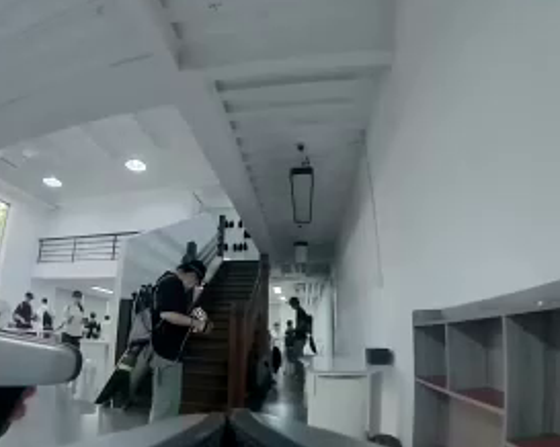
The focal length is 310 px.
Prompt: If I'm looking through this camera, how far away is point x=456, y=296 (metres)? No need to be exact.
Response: 1.1 m

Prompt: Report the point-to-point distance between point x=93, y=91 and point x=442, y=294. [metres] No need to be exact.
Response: 2.4 m

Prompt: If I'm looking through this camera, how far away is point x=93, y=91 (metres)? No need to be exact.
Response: 1.9 m

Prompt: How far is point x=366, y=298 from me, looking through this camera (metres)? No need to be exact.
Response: 2.8 m

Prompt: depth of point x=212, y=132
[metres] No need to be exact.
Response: 2.3 m

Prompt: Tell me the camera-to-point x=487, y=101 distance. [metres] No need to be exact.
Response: 0.8 m

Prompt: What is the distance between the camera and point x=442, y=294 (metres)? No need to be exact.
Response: 1.2 m

